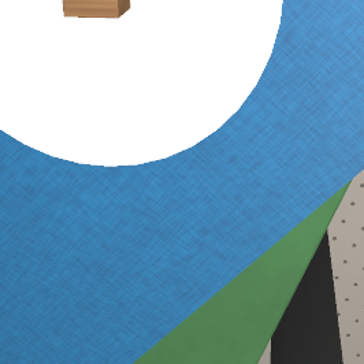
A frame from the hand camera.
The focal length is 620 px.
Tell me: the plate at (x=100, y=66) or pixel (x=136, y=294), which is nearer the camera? the plate at (x=100, y=66)
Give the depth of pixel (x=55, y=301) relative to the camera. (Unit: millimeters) 471 mm
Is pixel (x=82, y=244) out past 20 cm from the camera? yes
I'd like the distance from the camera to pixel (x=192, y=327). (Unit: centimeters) 46.5 cm
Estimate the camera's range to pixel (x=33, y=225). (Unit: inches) 17.5 in
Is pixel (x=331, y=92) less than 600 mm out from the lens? yes
